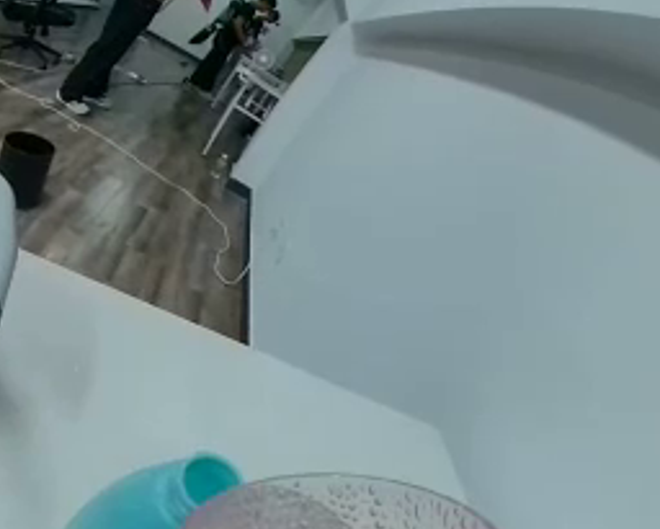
<question>How much farther than the spot at pixel column 122, row 336 is the spot at pixel column 238, row 132 from the camera? Answer in a sentence.</question>
<answer>The depth offset of the spot at pixel column 238, row 132 relative to the spot at pixel column 122, row 336 is 338.9 cm.</answer>
<question>What's the camera depth reading for the spot at pixel column 617, row 494? Answer in a sentence.</question>
<answer>The depth at the spot at pixel column 617, row 494 is 33.3 cm.</answer>
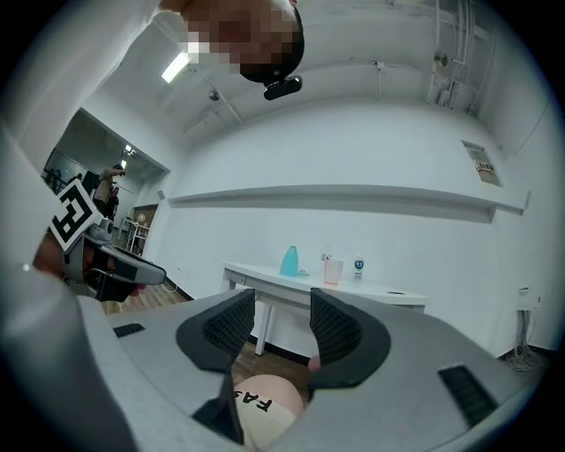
<question>How much farther than the spot at pixel column 314, row 201 is the spot at pixel column 233, row 140 from the camera? Answer in a sentence.</question>
<answer>The depth offset of the spot at pixel column 233, row 140 relative to the spot at pixel column 314, row 201 is 67.4 cm.</answer>
<question>What's the camera depth reading for the spot at pixel column 171, row 230? Answer in a sentence.</question>
<answer>The depth at the spot at pixel column 171, row 230 is 200.3 cm.</answer>
